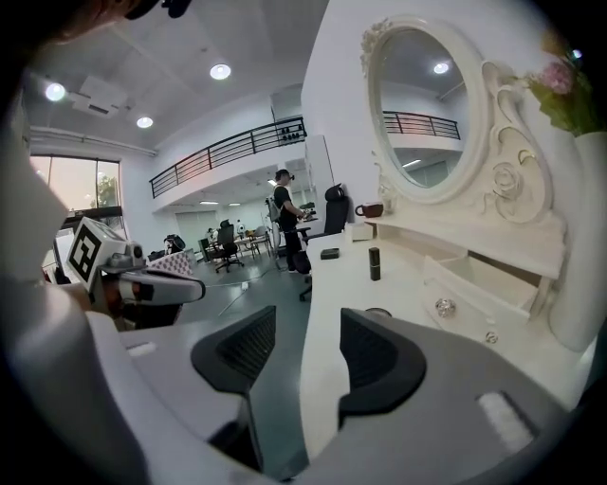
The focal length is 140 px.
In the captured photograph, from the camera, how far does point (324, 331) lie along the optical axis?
0.652ft

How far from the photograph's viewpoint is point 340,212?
1.378m

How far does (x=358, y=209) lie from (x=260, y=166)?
3794 millimetres

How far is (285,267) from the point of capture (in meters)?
2.589

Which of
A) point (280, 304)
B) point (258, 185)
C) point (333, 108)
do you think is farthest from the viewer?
point (258, 185)

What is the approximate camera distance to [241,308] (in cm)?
153.2

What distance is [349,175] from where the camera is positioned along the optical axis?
1.146 m

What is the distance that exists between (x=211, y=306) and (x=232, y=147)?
4197 mm

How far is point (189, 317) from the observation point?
54.86 inches

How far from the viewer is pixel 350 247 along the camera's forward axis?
56.7 cm

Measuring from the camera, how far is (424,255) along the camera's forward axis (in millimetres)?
346

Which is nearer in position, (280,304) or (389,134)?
(389,134)

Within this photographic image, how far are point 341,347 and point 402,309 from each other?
0.171 meters

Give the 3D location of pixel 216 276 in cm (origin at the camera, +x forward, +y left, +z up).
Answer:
(278.4, 198.1, -84.6)

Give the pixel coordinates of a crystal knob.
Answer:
[444, 308]

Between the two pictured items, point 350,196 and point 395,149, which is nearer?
point 395,149

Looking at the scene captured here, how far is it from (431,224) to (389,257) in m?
0.151

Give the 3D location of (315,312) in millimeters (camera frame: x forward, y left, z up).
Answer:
(248, -16, -139)

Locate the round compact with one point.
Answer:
(378, 312)
